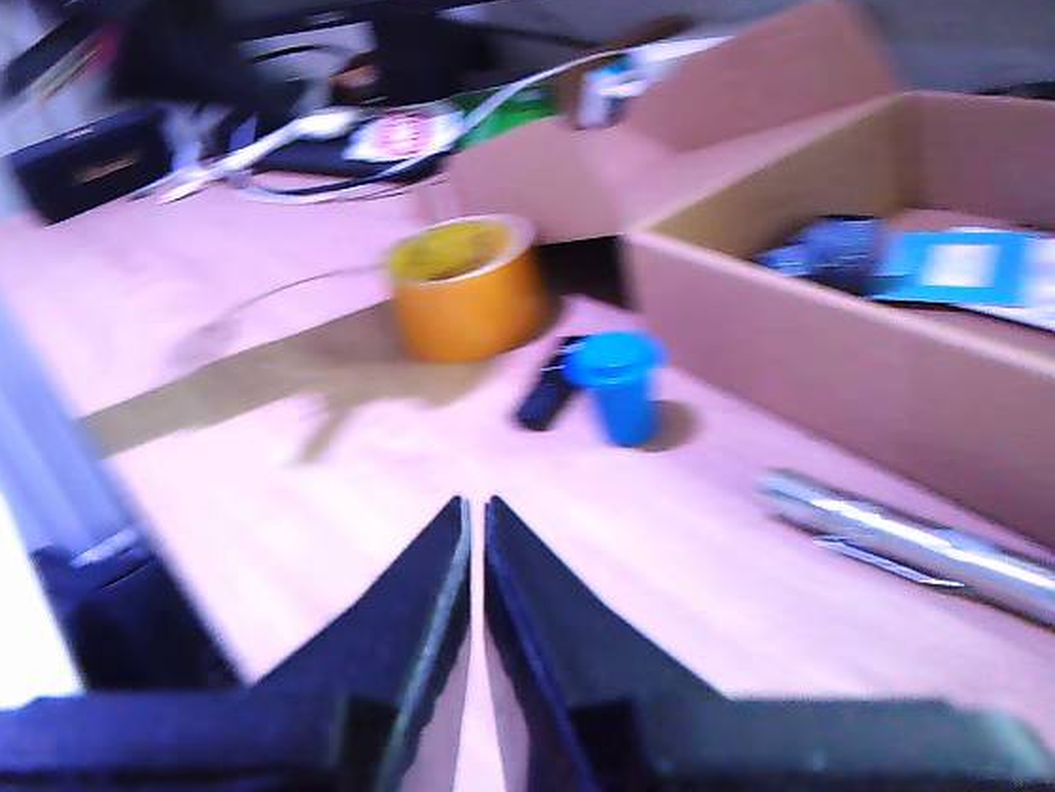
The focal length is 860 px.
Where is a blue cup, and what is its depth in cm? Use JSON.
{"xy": [615, 382], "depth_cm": 34.9}
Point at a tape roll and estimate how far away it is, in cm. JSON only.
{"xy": [467, 286], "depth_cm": 44.3}
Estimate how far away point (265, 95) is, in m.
0.39
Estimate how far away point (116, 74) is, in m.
0.37
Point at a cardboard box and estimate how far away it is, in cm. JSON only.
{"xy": [830, 320], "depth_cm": 30.9}
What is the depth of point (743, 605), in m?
0.29
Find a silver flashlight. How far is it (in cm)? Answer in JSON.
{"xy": [914, 537], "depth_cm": 27.6}
